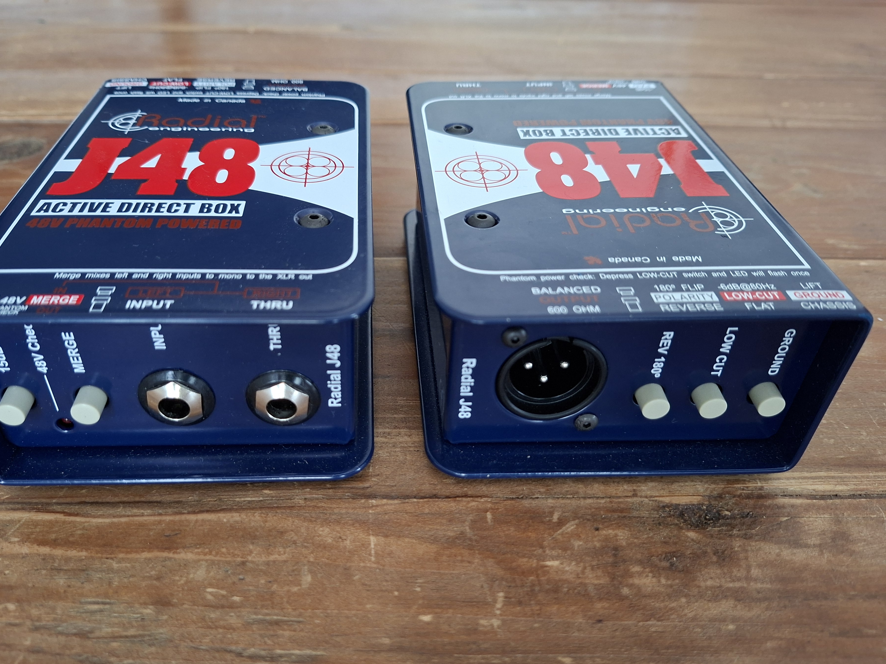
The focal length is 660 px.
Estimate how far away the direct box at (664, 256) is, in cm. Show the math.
Edges: (413, 315), (870, 315)
Physical size ≈ 12.9 cm
Size in pixels = 870 − 413 = 457 px
Distance = focal length × physical size ÷ size in pixels = 660 × 12.9 ÷ 457 = 18.6 cm
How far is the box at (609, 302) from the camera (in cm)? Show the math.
Edges: (412, 311), (870, 314)
Physical size ≈ 12.9 cm
Size in pixels = √((870 − 412)² + (314 − 311)²) = 458 px
Distance = focal length × physical size ÷ size in pixels = 660 × 12.9 ÷ 458 = 18.6 cm
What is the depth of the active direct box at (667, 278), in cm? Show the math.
Edges: (413, 319), (873, 319)
Physical size ≈ 13.0 cm
Size in pixels = 873 − 413 = 460 px
Distance = focal length × physical size ÷ size in pixels = 660 × 13.0 ÷ 460 = 18.7 cm
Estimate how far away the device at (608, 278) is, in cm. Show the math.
Edges: (412, 316), (871, 316)
Physical size ≈ 12.9 cm
Size in pixels = 871 − 412 = 459 px
Distance = focal length × physical size ÷ size in pixels = 660 × 12.9 ÷ 459 = 18.5 cm
